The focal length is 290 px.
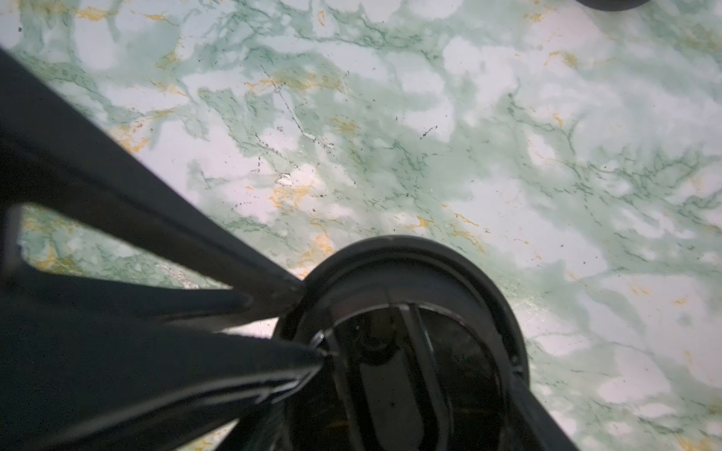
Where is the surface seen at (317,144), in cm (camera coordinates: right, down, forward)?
(-3.1, -5.8, 21.9)

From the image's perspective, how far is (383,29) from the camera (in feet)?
0.694

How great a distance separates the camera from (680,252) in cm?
17.2

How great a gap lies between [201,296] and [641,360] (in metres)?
0.256

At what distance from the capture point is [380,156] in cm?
21.0

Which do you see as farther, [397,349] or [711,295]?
[711,295]

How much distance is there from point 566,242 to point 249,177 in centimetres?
23.3

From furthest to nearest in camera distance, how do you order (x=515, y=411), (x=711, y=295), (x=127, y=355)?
(x=711, y=295) > (x=515, y=411) > (x=127, y=355)

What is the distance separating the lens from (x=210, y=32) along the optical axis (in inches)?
9.30

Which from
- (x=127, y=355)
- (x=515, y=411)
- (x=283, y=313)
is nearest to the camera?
(x=127, y=355)

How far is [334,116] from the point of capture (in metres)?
0.217

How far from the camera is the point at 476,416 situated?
81 millimetres

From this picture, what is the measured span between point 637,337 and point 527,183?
0.120m

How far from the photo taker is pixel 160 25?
9.61 inches

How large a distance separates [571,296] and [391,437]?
0.169m

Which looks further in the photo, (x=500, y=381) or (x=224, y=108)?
(x=224, y=108)

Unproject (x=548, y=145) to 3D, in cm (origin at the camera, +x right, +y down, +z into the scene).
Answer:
(13.2, -5.3, 18.9)

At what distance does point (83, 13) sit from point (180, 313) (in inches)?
12.26

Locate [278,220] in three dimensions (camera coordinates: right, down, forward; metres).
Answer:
(-0.060, -0.004, 0.222)

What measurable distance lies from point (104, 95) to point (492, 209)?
0.316m

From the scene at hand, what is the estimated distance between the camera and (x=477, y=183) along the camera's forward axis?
0.646ft

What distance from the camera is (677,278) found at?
17.2cm
